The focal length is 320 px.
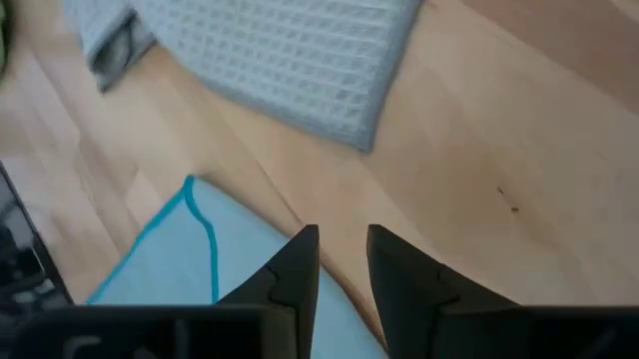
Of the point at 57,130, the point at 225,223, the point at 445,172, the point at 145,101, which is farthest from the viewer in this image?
the point at 57,130

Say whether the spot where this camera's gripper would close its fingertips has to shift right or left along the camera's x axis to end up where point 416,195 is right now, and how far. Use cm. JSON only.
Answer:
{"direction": "right", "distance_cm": 3.2}

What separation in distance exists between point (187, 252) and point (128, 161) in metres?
0.09

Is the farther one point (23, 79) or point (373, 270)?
point (23, 79)

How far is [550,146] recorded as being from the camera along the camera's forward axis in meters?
0.11

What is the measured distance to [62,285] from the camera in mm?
374

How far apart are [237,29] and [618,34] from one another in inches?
6.13

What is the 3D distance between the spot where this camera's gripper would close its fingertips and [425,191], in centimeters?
4.5

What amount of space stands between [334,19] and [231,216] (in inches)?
4.67

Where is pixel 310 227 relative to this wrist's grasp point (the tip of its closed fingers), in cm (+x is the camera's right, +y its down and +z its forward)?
(-1.2, -0.4, -0.6)

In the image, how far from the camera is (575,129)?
0.10 m

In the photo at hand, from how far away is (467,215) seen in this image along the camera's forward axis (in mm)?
126

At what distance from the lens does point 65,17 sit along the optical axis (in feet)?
0.86

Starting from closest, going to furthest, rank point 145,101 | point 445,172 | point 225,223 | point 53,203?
point 445,172, point 225,223, point 145,101, point 53,203

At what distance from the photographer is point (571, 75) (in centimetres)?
10.2

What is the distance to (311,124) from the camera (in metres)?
0.16

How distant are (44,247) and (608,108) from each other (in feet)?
1.68

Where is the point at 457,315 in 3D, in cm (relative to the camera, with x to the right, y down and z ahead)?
(2.4, 2.3, 5.4)

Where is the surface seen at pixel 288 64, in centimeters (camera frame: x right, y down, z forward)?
(-1.4, -5.8, 15.8)

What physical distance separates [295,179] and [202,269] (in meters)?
0.10

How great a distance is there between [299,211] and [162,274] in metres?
0.15

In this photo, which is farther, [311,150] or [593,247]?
[311,150]

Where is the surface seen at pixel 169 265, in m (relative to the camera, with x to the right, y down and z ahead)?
(-0.110, 0.063, 0.241)

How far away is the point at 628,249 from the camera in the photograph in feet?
0.34

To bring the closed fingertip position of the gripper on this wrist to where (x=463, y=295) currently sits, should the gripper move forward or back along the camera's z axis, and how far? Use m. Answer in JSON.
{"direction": "back", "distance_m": 0.047}

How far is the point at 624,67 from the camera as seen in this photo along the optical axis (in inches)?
3.77

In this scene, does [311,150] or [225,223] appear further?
[225,223]
